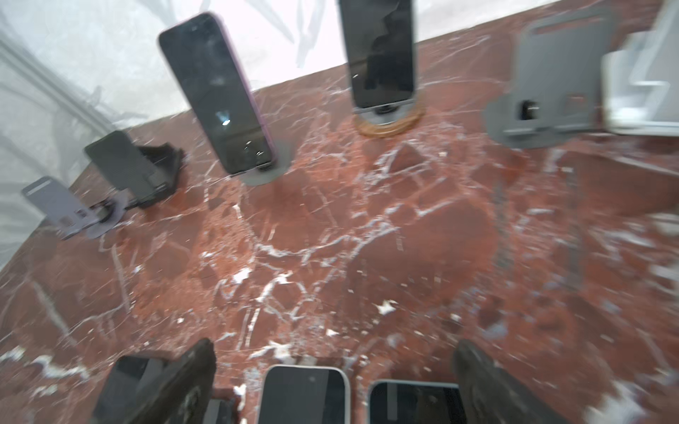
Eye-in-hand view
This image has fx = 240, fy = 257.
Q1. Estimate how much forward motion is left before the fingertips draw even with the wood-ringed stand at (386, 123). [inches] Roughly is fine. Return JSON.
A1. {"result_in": 10}

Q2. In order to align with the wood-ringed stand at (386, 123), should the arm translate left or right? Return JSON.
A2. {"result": "right"}

